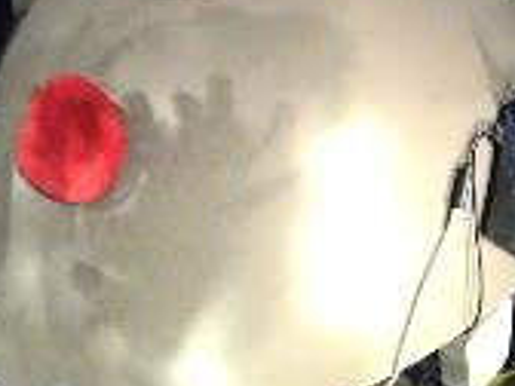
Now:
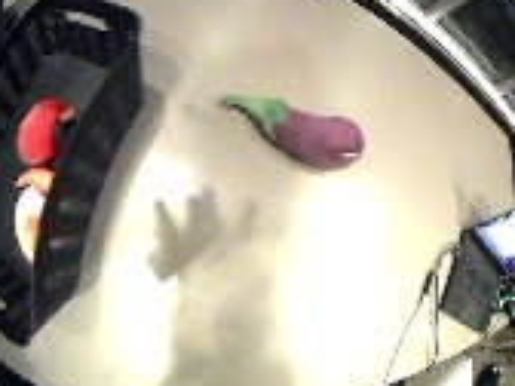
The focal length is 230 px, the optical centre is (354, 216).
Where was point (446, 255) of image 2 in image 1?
[480, 141]
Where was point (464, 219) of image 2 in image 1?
[498, 88]
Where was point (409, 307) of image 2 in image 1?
[427, 233]
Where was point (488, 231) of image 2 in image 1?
out of view
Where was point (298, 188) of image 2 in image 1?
[150, 19]
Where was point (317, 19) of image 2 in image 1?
out of view
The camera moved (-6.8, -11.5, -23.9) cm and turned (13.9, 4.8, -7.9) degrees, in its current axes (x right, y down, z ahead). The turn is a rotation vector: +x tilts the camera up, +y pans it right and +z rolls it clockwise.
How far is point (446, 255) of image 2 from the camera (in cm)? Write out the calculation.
In image 1: (480, 141)
Lens distortion: too large to triangulate
Depth by eye ~ 59.6 cm
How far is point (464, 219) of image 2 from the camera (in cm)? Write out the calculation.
In image 1: (498, 88)
Lens distortion: too large to triangulate
Depth by eye ~ 67.3 cm
